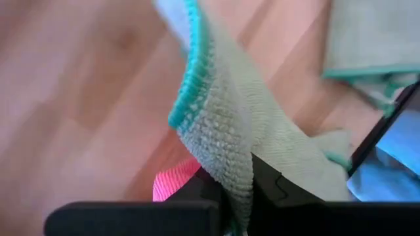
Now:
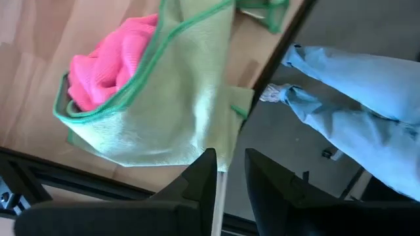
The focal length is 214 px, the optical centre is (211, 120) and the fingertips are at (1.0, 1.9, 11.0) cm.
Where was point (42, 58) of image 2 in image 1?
[88, 126]
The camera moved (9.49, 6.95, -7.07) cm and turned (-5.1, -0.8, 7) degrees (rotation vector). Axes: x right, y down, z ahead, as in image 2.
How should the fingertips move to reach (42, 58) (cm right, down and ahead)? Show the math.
Same point in image 1: (88, 126)
Lens distortion: small
Corrected for the turn = (88, 126) rotated by (5.1, 0.8, -7) degrees = (93, 122)
Shift in y = 122 − 58 = 64 px
Pixels from centre = 122 − 120 = 2 px
Depth = (focal length × move down − pixels from centre × move ahead) ÷ shift = (214 × 6.95 − 2 × (-7.07)) ÷ 64 = (1487.3 − (-14.14)) ÷ 64 = 1501.44 ÷ 64 = 23.5 cm
Right of the camera ≈ -18.9 cm
Down from the camera ≈ -6.9 cm
Offset = (right, down, depth) − fingertips = (-18.9, -6.9, 23.5) − (1.0, 1.9, 11.0) = (-19.9, -8.8, 12.5) cm
Would closing now pinch that exact spot? no
